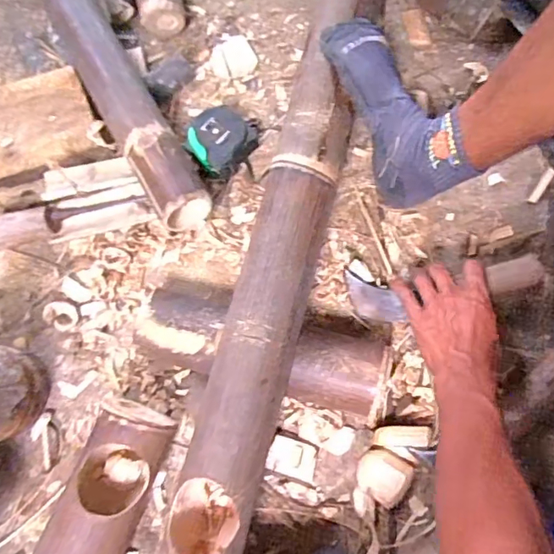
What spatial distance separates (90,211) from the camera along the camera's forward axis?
655 millimetres

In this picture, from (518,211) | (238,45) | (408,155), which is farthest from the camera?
(238,45)

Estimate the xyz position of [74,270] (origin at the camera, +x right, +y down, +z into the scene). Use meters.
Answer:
(-0.244, -0.010, 0.658)

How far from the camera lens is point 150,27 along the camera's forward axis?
70.6 cm

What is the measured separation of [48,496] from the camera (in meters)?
0.62

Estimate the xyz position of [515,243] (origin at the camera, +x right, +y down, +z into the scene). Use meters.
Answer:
(0.291, -0.042, 0.611)

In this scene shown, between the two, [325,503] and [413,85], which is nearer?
[325,503]

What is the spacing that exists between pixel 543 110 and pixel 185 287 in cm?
43.3

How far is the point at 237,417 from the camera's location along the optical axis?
50.5 centimetres

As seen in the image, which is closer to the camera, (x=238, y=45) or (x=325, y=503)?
(x=325, y=503)

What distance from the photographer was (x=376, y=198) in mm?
646

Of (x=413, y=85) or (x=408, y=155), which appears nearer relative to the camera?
(x=408, y=155)

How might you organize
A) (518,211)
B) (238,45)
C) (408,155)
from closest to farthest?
(408,155)
(518,211)
(238,45)

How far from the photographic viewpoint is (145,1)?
68.1 cm

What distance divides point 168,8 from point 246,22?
0.354 feet

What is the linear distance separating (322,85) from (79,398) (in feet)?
1.47

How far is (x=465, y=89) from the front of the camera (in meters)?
0.65

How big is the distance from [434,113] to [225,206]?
11.82 inches

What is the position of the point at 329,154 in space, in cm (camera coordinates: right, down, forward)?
(5.6, -13.1, 54.3)

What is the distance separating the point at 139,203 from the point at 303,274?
0.24 metres

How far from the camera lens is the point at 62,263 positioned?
66.2 centimetres

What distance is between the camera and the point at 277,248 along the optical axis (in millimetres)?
531

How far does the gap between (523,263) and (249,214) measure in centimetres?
32.6
